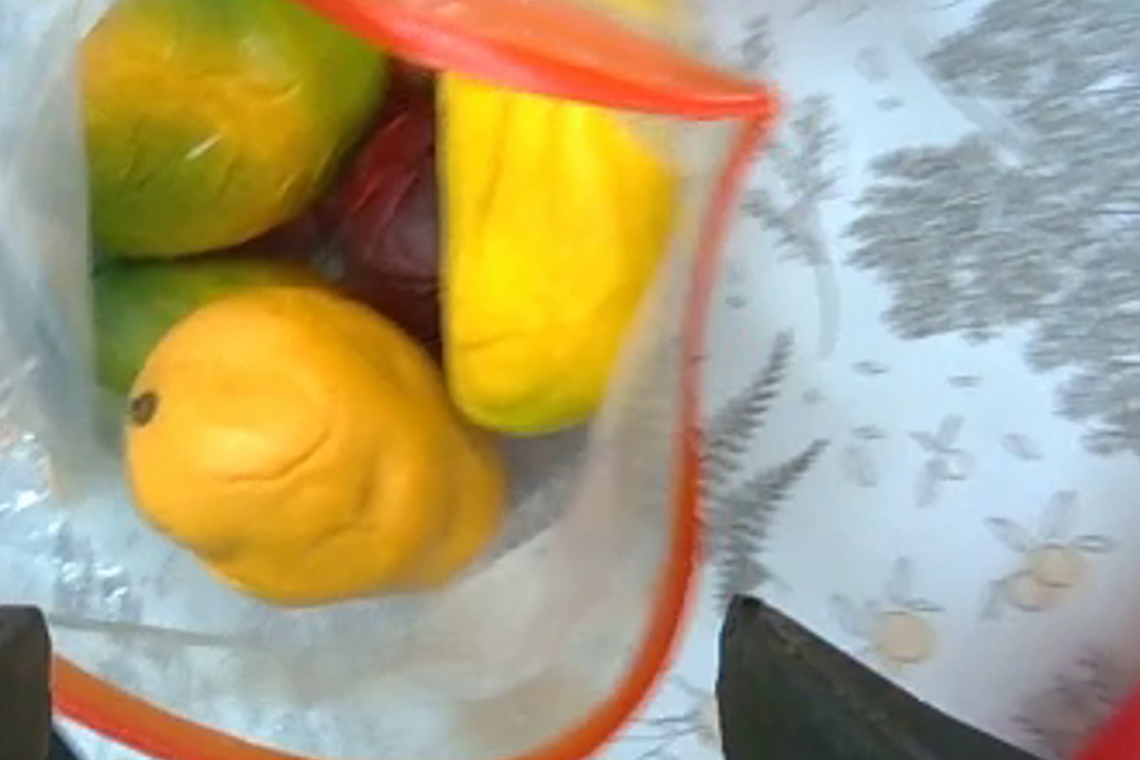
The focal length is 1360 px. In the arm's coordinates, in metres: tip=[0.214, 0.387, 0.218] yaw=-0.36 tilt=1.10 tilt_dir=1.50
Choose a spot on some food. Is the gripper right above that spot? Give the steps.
Food: at (298, 443)
Spot straight below the gripper: (798, 660)
Error right in the image ≈ -0.065 m
Error up in the image ≈ 0.039 m
Image right, in the arm's axes = (cos(yaw), sin(yaw)) = (cos(-0.36), sin(-0.36)) = (0.936, -0.352)
Image up, in the arm's axes = (-sin(yaw), cos(yaw)) = (0.352, 0.936)
Move = error right × image right + error up × image up = -0.065 × (0.936, -0.352) + 0.039 × (0.352, 0.936) = (-0.047, 0.059) m
Target = tip + move = (0.214, 0.387) + (-0.047, 0.059) = (0.167, 0.446) m
Distance to move = √((-0.047)² + 0.059²) = 0.075 m
Lined up (within 0.02 m)? 0.075 ≥ 0.02, so no
